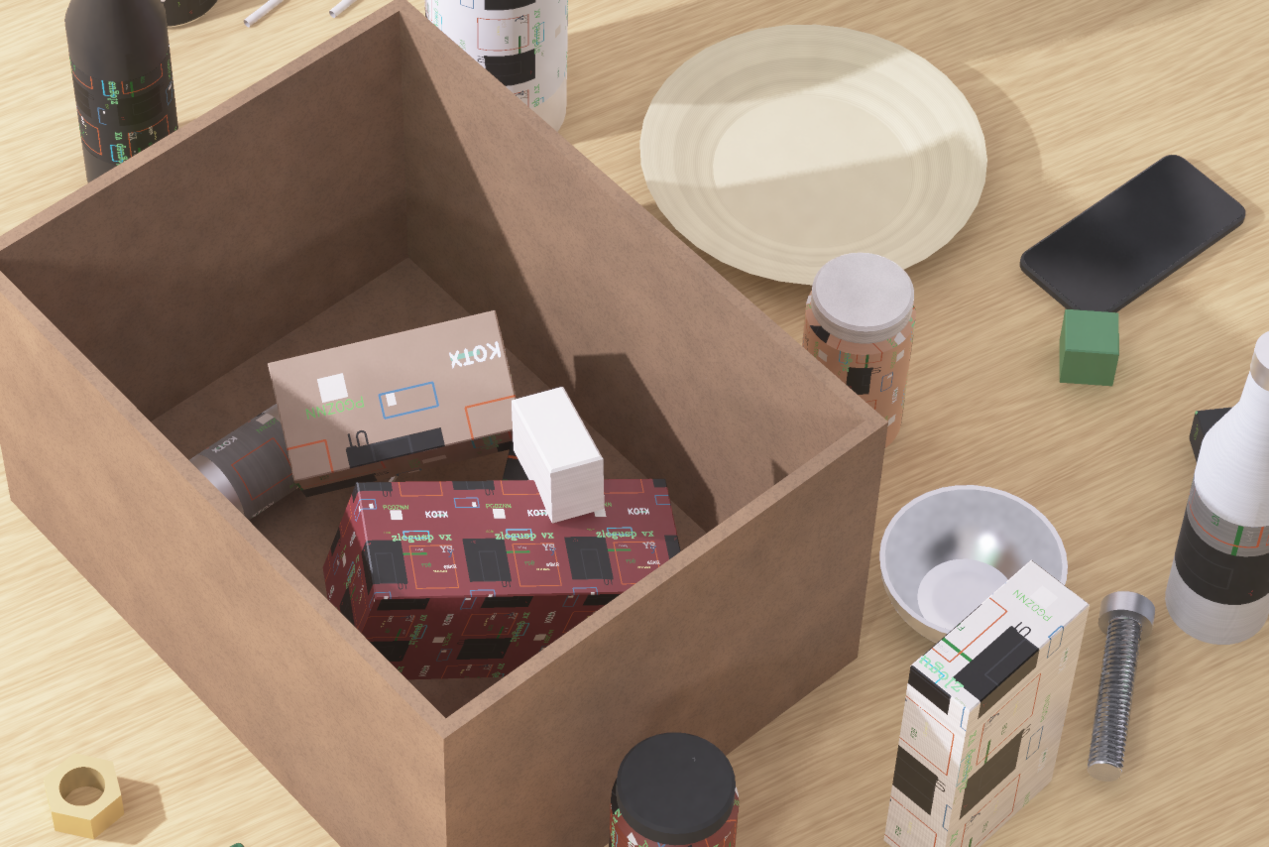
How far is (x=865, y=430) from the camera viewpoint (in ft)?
6.246

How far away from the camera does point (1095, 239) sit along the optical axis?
2266 millimetres

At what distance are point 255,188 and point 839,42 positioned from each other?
1.461 feet

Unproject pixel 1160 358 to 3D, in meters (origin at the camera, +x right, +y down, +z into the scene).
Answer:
(0.318, -0.039, 2.220)

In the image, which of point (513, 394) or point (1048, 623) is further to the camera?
point (513, 394)

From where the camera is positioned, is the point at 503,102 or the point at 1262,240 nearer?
the point at 503,102

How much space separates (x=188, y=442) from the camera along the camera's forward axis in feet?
7.084

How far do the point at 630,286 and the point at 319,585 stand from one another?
253 mm

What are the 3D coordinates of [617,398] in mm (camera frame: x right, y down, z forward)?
(-10, -15, 2126)

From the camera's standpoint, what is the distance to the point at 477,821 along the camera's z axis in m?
1.870

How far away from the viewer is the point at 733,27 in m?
2.379

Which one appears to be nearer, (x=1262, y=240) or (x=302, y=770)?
(x=302, y=770)

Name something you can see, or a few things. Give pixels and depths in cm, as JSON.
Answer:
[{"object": "jar", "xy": [674, 794], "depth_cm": 185.2}, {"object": "block", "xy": [558, 454], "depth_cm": 191.8}]

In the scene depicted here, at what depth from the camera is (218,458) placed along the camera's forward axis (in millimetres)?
2093

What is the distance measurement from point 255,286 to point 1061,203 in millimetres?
512

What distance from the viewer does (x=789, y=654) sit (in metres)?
2.012

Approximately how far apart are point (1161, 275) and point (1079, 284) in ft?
0.171

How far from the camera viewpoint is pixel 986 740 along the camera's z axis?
190.5 cm
